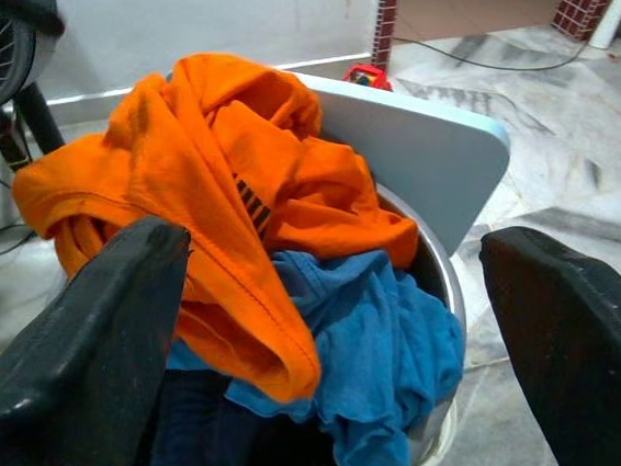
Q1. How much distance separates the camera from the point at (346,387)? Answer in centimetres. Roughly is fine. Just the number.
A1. 27

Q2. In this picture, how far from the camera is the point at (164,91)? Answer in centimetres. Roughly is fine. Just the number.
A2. 29

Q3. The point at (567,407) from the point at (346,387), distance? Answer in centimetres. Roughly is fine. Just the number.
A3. 20

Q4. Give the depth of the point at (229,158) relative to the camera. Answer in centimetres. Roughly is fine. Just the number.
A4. 26

